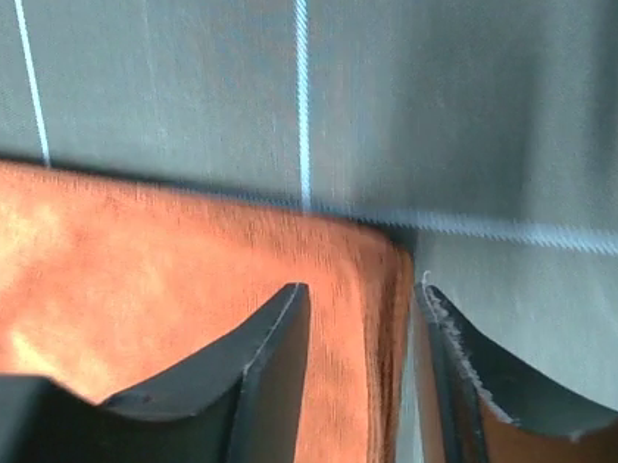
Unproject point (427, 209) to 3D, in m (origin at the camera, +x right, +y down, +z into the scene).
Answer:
(0.035, -0.006, 0.168)

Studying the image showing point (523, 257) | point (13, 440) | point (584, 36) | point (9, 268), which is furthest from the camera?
point (9, 268)

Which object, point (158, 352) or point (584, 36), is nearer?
point (584, 36)

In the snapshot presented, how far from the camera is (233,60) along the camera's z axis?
180mm

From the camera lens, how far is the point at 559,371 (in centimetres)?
16.6

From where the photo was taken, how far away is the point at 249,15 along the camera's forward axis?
0.566 ft

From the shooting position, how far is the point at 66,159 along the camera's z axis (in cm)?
22.4

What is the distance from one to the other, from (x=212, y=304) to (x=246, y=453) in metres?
0.133

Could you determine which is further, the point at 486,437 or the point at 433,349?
the point at 433,349

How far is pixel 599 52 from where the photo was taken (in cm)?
13.5

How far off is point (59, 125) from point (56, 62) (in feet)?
0.075

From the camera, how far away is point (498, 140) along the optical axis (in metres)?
0.153

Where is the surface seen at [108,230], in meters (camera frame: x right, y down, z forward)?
(-0.073, -0.001, 0.218)

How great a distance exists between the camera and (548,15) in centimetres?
13.7

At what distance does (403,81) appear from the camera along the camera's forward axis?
0.521 ft

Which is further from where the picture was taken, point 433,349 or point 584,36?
point 584,36

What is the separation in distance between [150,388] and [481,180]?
110mm

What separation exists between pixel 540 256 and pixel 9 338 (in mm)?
223

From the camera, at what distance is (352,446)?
19.7cm

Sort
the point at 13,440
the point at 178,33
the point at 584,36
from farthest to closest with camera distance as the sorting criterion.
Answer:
the point at 178,33 → the point at 584,36 → the point at 13,440

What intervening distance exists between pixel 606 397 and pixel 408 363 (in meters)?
0.062

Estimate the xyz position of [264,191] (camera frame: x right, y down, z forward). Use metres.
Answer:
(-0.014, -0.013, 0.191)
